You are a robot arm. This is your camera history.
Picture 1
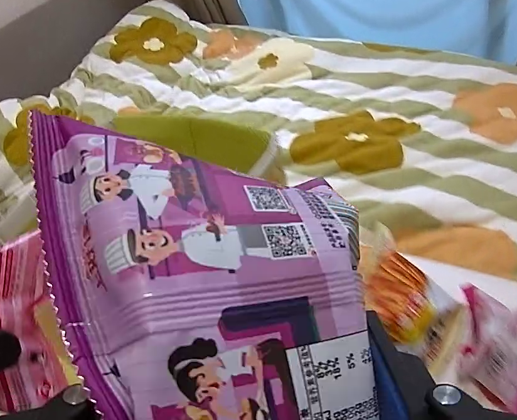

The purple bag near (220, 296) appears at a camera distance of 8 cm.
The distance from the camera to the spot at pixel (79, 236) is 8 cm.
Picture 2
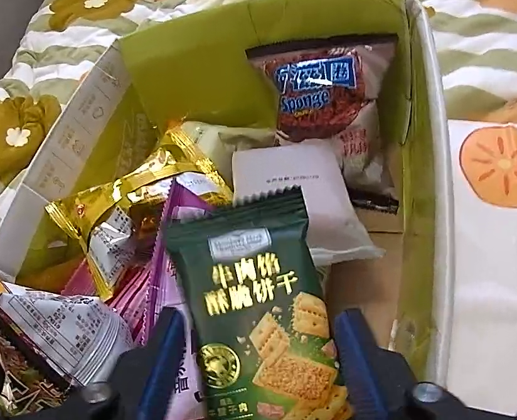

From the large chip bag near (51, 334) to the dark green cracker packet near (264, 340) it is 9 cm.
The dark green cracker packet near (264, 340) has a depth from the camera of 12 cm.
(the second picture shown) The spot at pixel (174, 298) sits 18 cm from the camera.
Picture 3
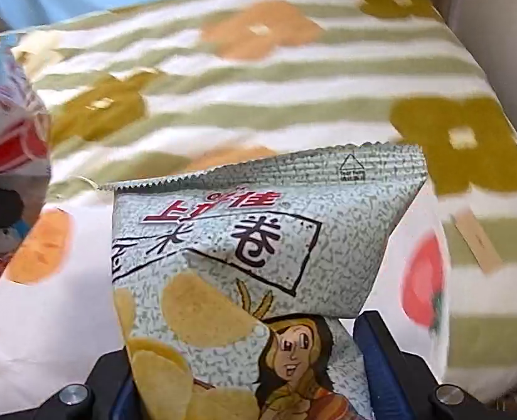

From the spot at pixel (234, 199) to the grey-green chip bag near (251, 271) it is 2 cm.
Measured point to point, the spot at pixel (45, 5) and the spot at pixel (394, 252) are 164 cm apart.
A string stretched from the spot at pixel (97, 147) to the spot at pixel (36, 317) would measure 45 cm.
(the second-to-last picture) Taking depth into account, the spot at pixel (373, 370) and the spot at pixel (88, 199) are 20 cm apart.
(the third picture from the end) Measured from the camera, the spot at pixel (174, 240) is 8 cm away.
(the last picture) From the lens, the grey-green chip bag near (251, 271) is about 9 cm away.
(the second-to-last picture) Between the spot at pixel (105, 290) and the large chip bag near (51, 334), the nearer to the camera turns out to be the large chip bag near (51, 334).
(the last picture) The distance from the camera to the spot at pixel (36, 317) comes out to 28 cm.
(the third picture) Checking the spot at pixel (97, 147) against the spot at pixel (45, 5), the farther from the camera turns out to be the spot at pixel (45, 5).
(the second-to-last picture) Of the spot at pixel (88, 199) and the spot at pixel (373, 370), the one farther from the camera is the spot at pixel (88, 199).
